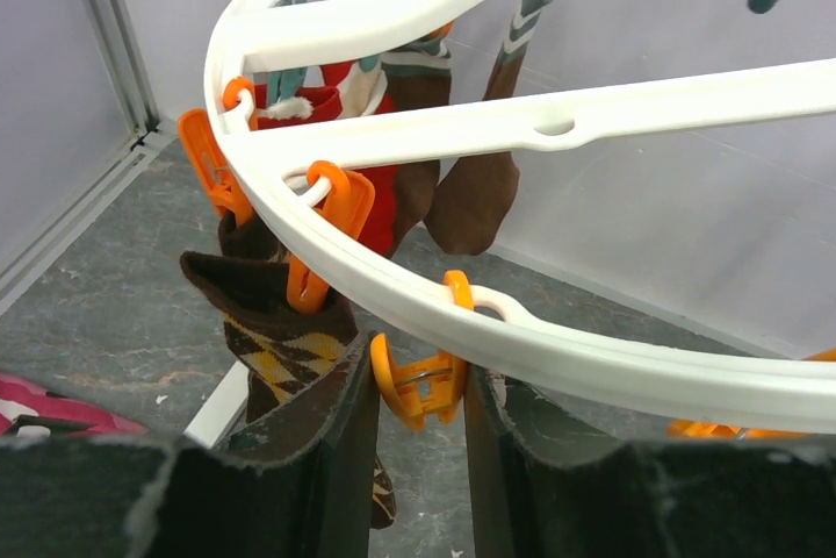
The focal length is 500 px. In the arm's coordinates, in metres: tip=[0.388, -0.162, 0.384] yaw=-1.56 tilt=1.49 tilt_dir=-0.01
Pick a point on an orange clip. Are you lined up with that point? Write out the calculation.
Orange clip: pixel (442, 371)
Spot straight below the gripper: (421, 343)
Error right in the image ≈ 0.001 m
Error up in the image ≈ -0.017 m
Image right, in the arm's axes = (cos(yaw), sin(yaw)) = (cos(-1.56), sin(-1.56)) = (0.011, -1.000)
Image up, in the arm's axes = (-sin(yaw), cos(yaw)) = (1.000, 0.011)
Move = error right * image right + error up * image up = 0.001 * (0.011, -1.000) + (-0.017) * (1.000, 0.011) = (-0.017, -0.001) m
New position = tip + move = (0.388, -0.162) + (-0.017, -0.001) = (0.371, -0.163) m
Distance to move = sqrt((-0.017)^2 + (-0.001)^2) = 0.017 m
Lined up (within 0.02 m)? 0.017 < 0.02, so yes
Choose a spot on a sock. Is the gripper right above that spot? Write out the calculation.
Sock: pixel (476, 188)
Spot straight below the gripper: (421, 343)
Error right in the image ≈ 0.085 m
Error up in the image ≈ 0.248 m
Image right, in the arm's axes = (cos(yaw), sin(yaw)) = (cos(-1.56), sin(-1.56)) = (0.011, -1.000)
Image up, in the arm's axes = (-sin(yaw), cos(yaw)) = (1.000, 0.011)
Move = error right * image right + error up * image up = 0.085 * (0.011, -1.000) + 0.248 * (1.000, 0.011) = (0.249, -0.082) m
New position = tip + move = (0.388, -0.162) + (0.249, -0.082) = (0.637, -0.244) m
Distance to move = sqrt(0.249^2 + (-0.082)^2) = 0.262 m
Lined up (within 0.02 m)? 0.262 >= 0.02, so no
